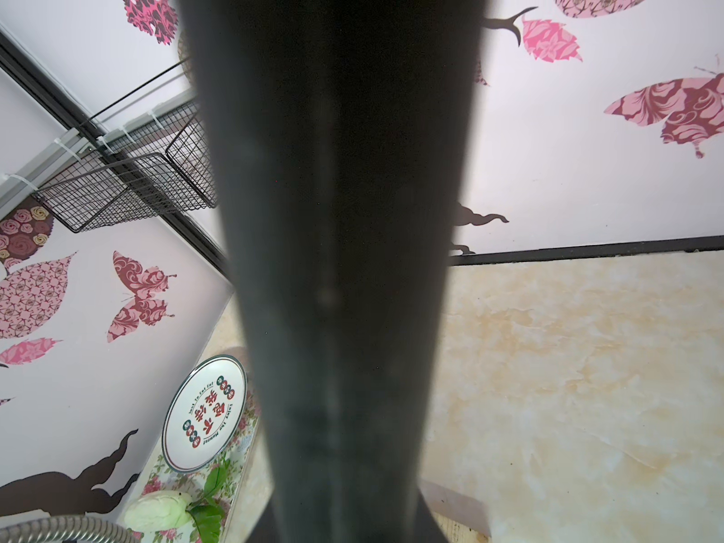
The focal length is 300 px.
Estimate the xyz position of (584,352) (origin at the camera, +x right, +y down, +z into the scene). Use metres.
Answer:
(0.304, 0.103, 0.438)

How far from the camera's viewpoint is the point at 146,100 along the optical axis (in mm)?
478

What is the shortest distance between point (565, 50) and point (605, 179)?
198 millimetres

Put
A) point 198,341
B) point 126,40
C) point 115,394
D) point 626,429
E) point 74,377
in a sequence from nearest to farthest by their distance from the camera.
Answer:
point 626,429, point 126,40, point 74,377, point 115,394, point 198,341

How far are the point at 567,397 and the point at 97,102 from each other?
2.801ft

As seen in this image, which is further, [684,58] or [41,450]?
[41,450]

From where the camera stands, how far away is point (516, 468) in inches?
15.49

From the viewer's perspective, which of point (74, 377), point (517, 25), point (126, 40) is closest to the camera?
point (517, 25)

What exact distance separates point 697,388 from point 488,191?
33.9 cm

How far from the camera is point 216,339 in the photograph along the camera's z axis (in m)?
0.735

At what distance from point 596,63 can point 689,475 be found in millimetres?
430

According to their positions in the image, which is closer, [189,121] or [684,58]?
[684,58]

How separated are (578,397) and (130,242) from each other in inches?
33.22

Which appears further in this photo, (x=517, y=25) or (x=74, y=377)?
(x=74, y=377)

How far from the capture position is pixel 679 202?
46.9 centimetres

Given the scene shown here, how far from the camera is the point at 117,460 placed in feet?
1.964

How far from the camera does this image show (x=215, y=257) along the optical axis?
820mm

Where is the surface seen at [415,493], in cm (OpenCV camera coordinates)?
(1.4, 5.5, 8.3)

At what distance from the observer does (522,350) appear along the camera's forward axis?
1.540 ft

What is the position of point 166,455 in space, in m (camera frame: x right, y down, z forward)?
(-0.361, 0.315, 0.549)

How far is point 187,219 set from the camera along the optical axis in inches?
29.23

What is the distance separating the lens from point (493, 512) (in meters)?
0.377

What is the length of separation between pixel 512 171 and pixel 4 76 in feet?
2.709
